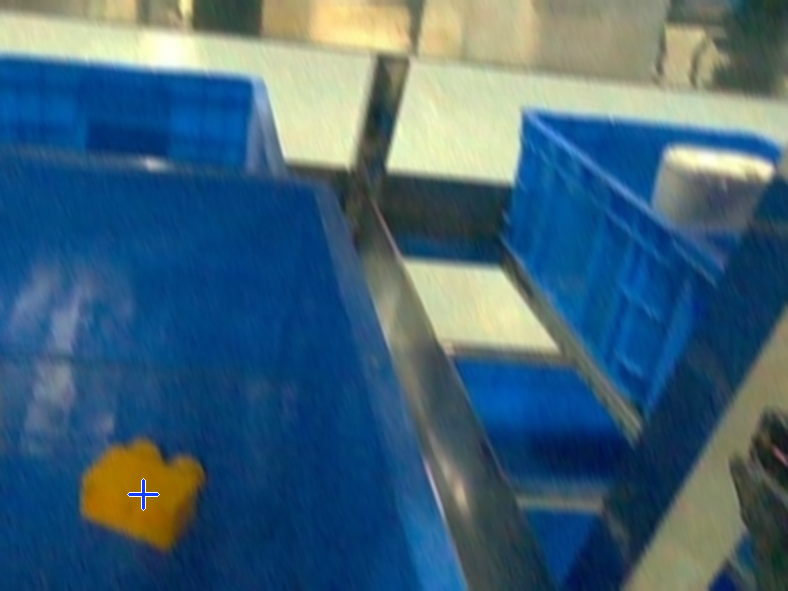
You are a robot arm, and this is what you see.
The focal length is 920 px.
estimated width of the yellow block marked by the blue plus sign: 72 mm
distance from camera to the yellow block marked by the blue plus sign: 556 mm
